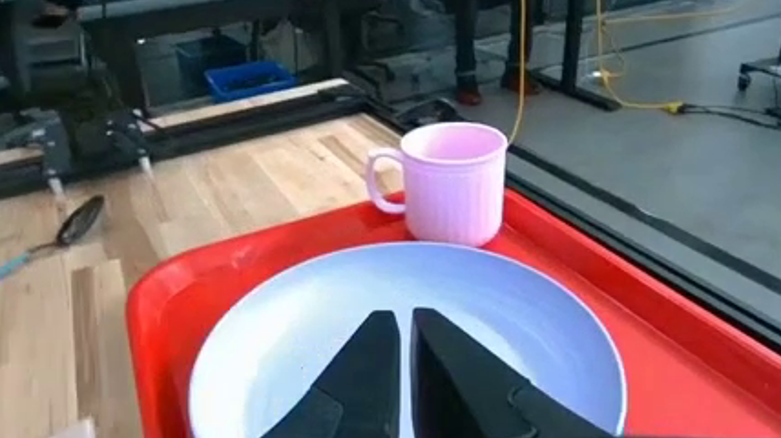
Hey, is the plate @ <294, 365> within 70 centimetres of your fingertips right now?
Yep.

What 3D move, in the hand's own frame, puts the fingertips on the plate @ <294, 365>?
Left 4.3 centimetres, down 17.0 centimetres and forward 24.5 centimetres.

